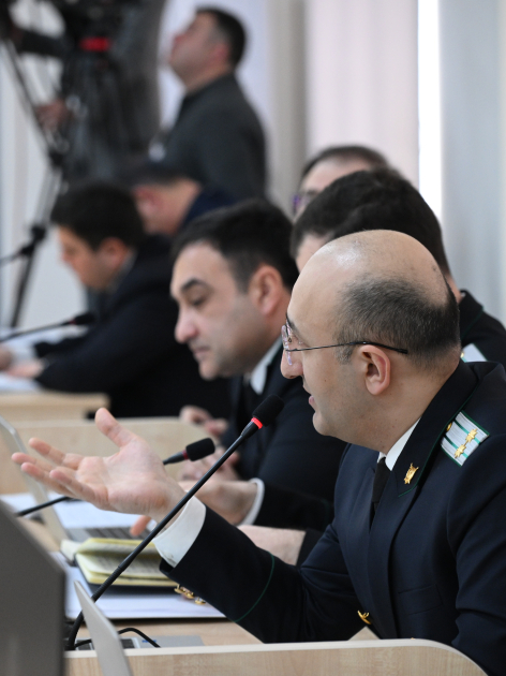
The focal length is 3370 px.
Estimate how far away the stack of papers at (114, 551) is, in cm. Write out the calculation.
Edge pixels: (74, 550), (176, 585)
Real span across the line of sight ≈ 14.4 cm
Span in pixels = √((176 − 74)² + (585 − 550)²) = 108 px
Depth = focal length × real span / span in pixels = 3370 × 14.4 / 108 = 449.3 cm
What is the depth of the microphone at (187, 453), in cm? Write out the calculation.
Edge pixels: (163, 464), (214, 443)
Real span across the line of sight ≈ 7.3 cm
Span in pixels = √((214 − 163)² + (464 − 443)²) = 55 px
Depth = focal length × real span / span in pixels = 3370 × 7.3 / 55 = 447.3 cm
